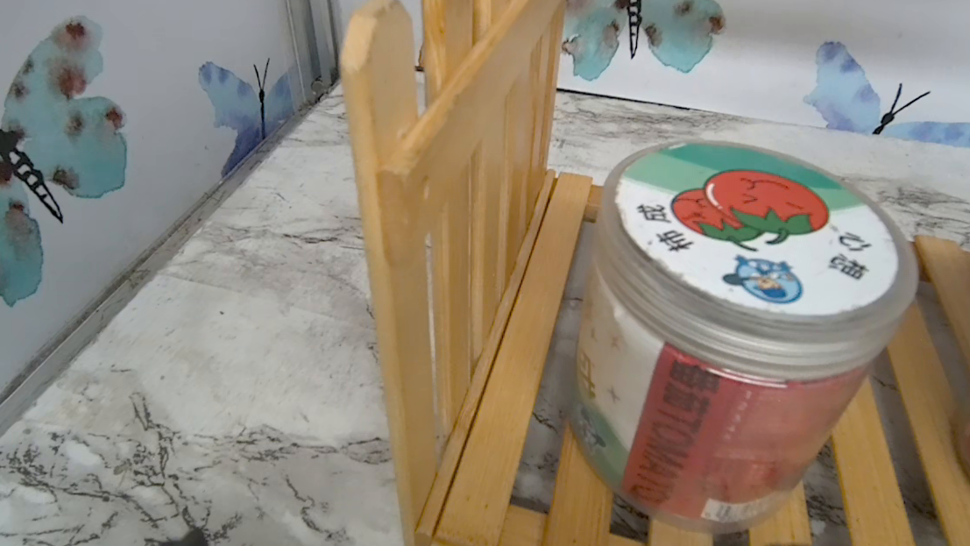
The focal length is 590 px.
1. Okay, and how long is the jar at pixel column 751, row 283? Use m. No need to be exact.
My estimate is 0.11 m.
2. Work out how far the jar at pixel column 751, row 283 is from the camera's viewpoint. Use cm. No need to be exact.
About 14 cm.
